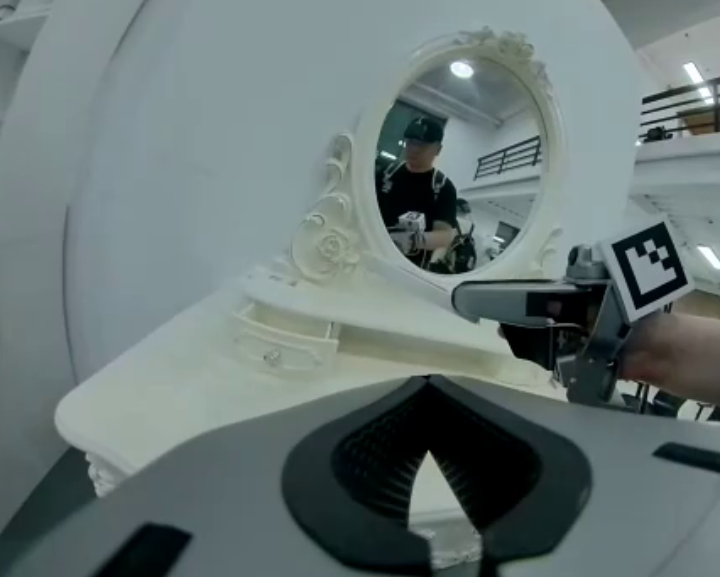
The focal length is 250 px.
1. How do point x=220, y=114 and the small drawer box at x=283, y=334 compare, which is closer to the camera?
small drawer box at x=283, y=334
2. What distance separates point x=497, y=347 from the camera (cm)? Leave out the unit.
51.1
3. Point x=629, y=330 or point x=288, y=207, which one's closer?
point x=629, y=330
4. What's the depth of point x=254, y=171 in this frame (cm)? Leave out the unit.
52.2
5. depth from camera for point x=607, y=288
(in cm) Leave out the unit.
12.6
